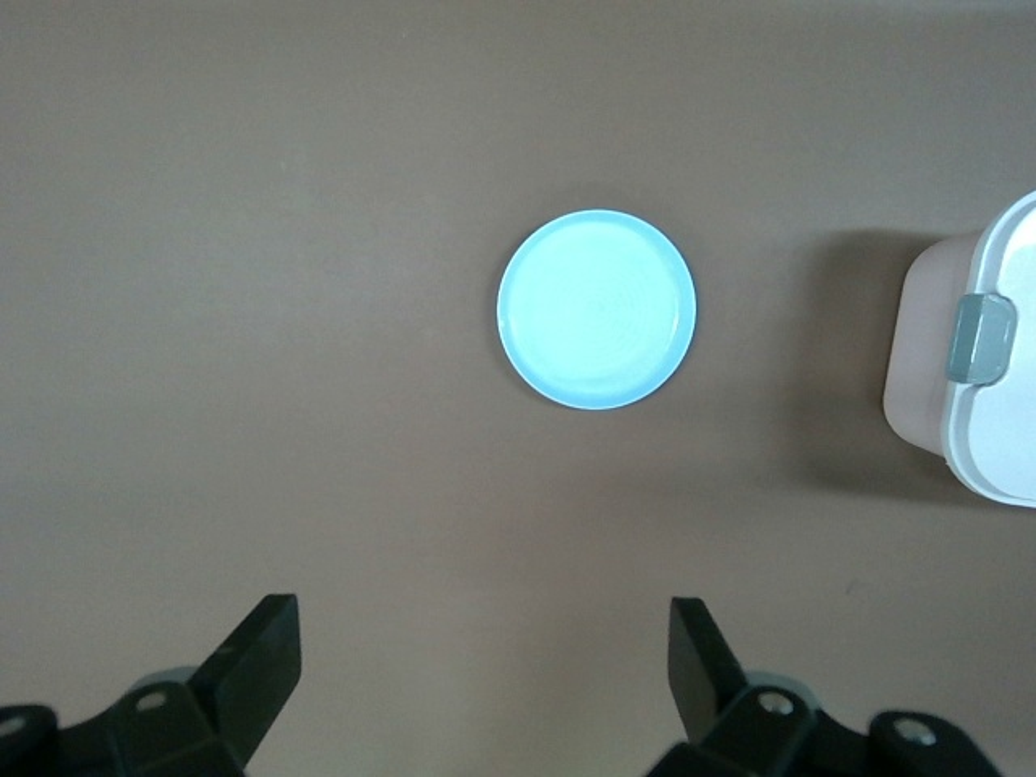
The span of the light blue plate from edge to edge is 186 millimeters.
The white lidded box is at a depth of 452 millimeters.
